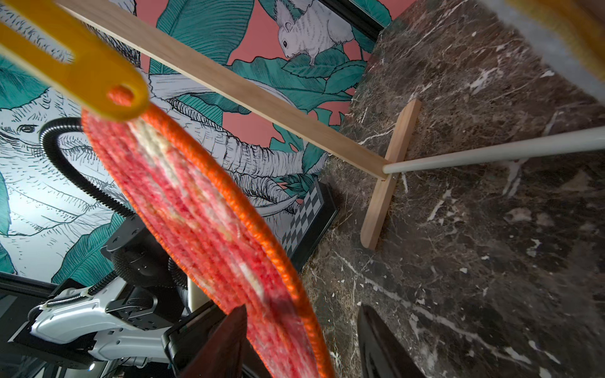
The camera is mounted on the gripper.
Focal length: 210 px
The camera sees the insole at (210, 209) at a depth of 9 cm.
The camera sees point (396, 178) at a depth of 31 cm.
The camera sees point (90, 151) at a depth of 55 cm.
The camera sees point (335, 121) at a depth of 67 cm.
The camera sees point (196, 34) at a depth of 55 cm.
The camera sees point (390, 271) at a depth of 27 cm.
